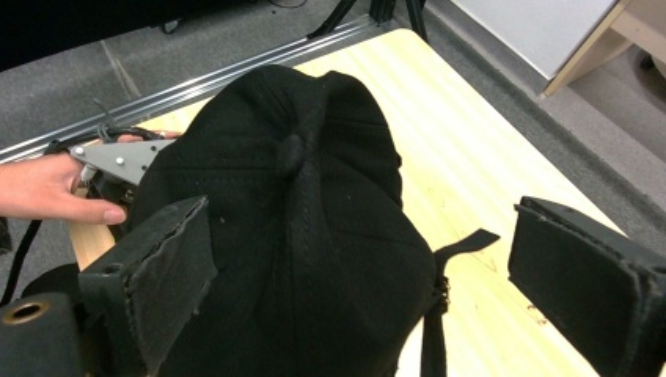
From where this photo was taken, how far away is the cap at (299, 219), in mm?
roughly 109 mm
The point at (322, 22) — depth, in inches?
roughly 62 in
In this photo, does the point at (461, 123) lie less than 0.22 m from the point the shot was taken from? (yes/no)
no
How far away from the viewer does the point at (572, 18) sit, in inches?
roughly 47 in
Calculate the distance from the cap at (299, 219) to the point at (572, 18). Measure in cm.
roughly 152 cm
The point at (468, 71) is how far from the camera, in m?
roughly 1.47 m
